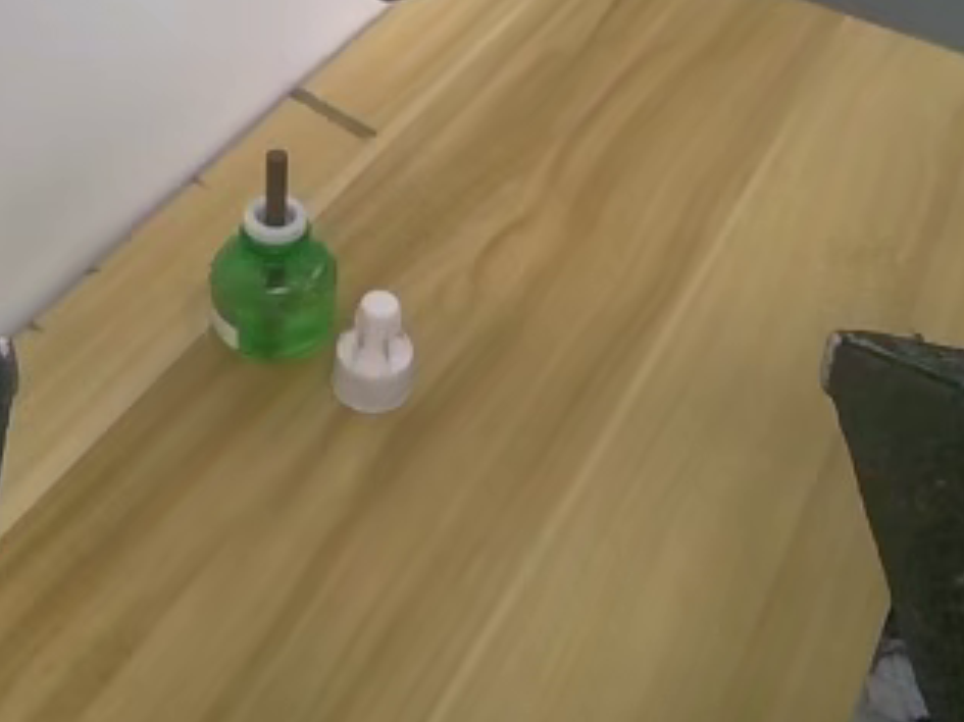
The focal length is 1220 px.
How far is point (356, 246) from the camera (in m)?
0.476
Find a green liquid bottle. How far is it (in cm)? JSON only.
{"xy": [270, 270], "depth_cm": 40.3}
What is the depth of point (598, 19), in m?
0.597
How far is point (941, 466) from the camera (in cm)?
8.7
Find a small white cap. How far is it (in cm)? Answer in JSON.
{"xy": [371, 353], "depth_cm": 40.3}
